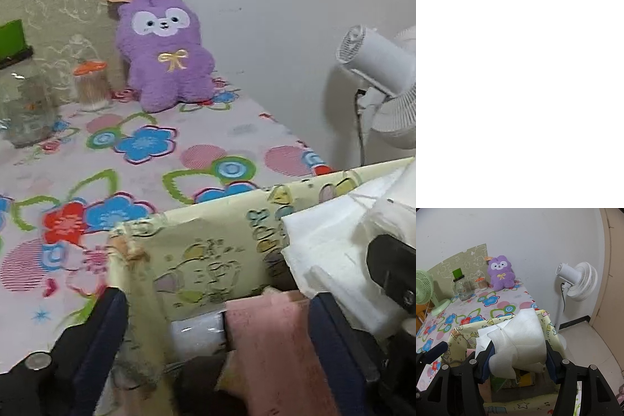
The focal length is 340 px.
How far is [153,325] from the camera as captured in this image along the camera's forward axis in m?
0.165

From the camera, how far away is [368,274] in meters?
0.123

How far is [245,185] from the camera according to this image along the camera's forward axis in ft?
1.123

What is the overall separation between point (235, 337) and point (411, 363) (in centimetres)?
8.6

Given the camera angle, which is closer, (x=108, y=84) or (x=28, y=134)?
(x=28, y=134)

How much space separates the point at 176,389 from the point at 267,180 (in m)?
0.242

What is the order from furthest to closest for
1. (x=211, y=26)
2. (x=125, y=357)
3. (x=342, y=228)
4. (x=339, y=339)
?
(x=211, y=26), (x=342, y=228), (x=125, y=357), (x=339, y=339)

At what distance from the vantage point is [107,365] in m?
0.090

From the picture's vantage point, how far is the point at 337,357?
0.264 ft

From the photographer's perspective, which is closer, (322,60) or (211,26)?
(211,26)

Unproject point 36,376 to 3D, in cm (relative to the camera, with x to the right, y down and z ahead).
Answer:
(-4.2, 4.1, 6.8)

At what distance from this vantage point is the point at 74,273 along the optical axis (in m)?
0.272

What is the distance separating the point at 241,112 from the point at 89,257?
30.0 centimetres

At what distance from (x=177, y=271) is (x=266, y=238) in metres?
0.051

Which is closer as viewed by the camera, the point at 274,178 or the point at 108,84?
the point at 274,178

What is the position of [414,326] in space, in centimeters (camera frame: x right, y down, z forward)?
(4.4, 2.6, 6.1)

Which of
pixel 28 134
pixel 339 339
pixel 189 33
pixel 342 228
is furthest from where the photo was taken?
pixel 189 33

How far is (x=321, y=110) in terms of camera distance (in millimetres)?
790

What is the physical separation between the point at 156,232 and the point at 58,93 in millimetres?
519

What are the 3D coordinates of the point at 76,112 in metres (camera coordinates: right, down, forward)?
(-0.221, -0.158, 0.532)

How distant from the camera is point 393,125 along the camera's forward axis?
60.8cm

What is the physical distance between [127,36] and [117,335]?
493mm

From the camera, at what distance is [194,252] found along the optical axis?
176 millimetres
